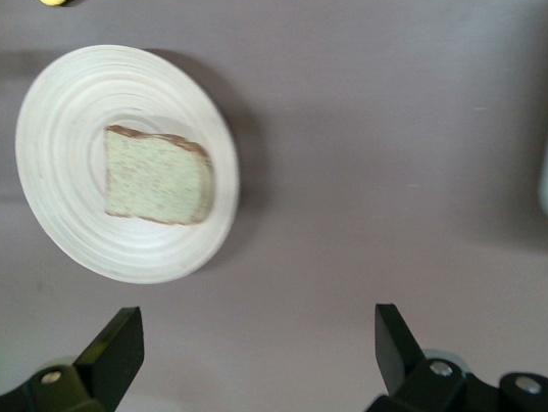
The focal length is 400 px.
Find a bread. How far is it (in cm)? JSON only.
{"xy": [158, 174], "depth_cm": 48.4}
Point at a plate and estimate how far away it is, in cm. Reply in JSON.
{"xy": [97, 87], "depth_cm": 47.2}
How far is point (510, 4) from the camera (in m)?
0.389
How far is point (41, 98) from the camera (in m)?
0.487
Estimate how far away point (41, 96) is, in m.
0.486
